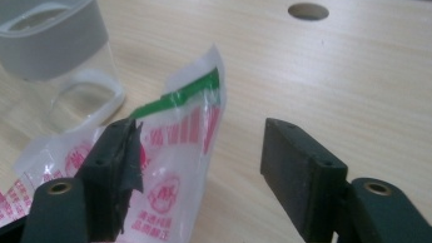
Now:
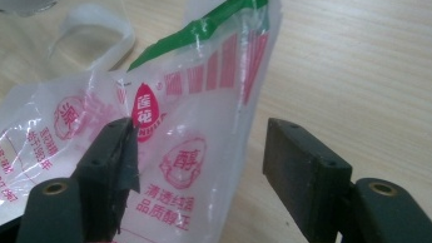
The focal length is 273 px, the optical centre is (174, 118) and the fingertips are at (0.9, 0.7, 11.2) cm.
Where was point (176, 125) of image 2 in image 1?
[158, 168]
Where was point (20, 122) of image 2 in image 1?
[37, 165]
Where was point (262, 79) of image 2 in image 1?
[215, 138]
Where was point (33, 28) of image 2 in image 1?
[45, 90]
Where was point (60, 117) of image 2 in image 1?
[71, 162]
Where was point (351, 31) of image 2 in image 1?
[293, 94]
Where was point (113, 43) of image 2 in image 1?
[106, 99]
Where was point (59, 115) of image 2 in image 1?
[69, 161]
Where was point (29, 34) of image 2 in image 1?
[41, 95]
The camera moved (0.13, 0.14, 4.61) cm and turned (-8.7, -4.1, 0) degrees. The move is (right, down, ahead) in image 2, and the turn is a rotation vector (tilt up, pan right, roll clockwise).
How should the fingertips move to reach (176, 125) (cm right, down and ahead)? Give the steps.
Same point in image 1: (158, 168)
Lens distortion: small
With the camera's turn undone = (158, 168) rotated by (8.7, 4.1, 0) degrees = (178, 126)
Shift in x = 178 - 176 = 2 px, too small to triangulate
Depth by eye ≈ 12.0 cm
Right of the camera = (x - centre x) · depth / focal length = (176 - 174) · 12.0 / 273 = 0.1 cm
Down from the camera = (y - centre y) · depth / focal length = (125 - 118) · 12.0 / 273 = 0.3 cm
From the fingertips = (right, down, depth) - fingertips = (0.1, 0.3, 12.0) - (0.9, 0.7, 11.2) = (-0.8, -0.4, 0.8) cm
If I closed now, would that point be between the fingertips? maybe
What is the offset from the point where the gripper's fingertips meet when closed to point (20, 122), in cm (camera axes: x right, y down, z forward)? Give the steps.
Same point in image 1: (37, 165)
Lens distortion: small
With the camera's turn undone = (37, 165) rotated by (8.7, 4.1, 0) degrees = (62, 122)
Shift in x = 62 - 20 = 42 px
Pixels from centre = 62 - 174 = -112 px
Depth = (focal length · move right - pixels from centre · move ahead) / shift = (273 · 0.13 - (-112) · 4.61) / 42 = (35.49 - (-516.32)) / 42 = 551.81 / 42 = 13.1 cm
Right of the camera = (x - centre x) · depth / focal length = (20 - 174) · 13.1 / 273 = -7.4 cm
Down from the camera = (y - centre y) · depth / focal length = (122 - 118) · 13.1 / 273 = 0.2 cm
From the fingertips = (right, down, depth) - fingertips = (-7.4, 0.2, 13.1) - (0.9, 0.7, 11.2) = (-8.3, -0.5, 1.9) cm
If I closed now, would that point be between the fingertips? no
